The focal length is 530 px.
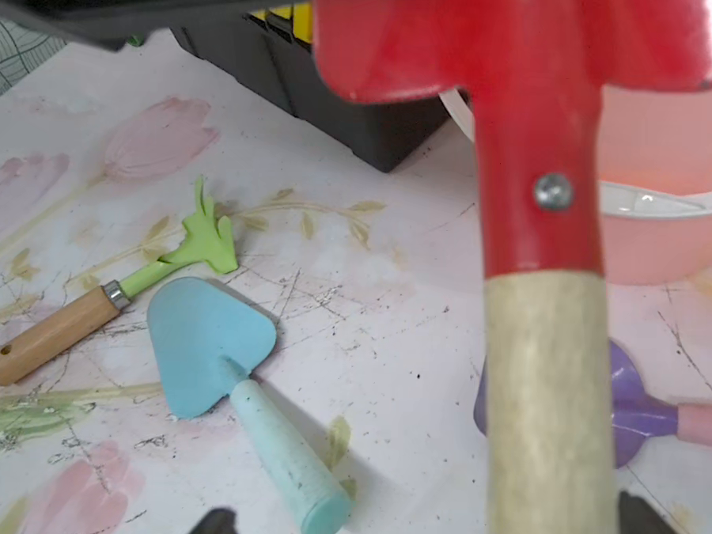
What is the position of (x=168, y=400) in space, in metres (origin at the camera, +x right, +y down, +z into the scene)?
(-0.109, 0.073, 0.341)

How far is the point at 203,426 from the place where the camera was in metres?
0.337

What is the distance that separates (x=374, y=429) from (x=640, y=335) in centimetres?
16.2

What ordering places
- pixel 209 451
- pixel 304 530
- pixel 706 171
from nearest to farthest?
pixel 706 171, pixel 304 530, pixel 209 451

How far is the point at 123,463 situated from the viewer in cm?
33.7

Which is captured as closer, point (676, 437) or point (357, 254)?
point (676, 437)

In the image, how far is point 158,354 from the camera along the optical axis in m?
0.355

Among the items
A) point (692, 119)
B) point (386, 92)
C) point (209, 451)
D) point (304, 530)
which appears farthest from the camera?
point (209, 451)

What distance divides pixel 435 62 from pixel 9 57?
738 mm

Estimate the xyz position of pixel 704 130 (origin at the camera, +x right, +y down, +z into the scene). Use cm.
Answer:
(14.6, -5.3, 20.1)

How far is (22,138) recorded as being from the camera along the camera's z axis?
0.564m

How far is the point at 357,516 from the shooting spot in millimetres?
285

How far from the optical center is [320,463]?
276 mm

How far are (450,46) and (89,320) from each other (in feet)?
1.183

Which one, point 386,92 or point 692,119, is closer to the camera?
point 386,92

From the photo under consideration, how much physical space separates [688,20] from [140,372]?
0.363 meters

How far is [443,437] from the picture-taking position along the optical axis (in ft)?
0.964

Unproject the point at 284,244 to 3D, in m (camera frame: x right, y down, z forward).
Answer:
(-0.049, -0.018, 0.403)

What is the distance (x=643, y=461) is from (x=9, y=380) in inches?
15.11

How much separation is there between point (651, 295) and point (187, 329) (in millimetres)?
294

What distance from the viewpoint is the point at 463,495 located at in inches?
10.83

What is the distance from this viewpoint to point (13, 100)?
2.011 feet
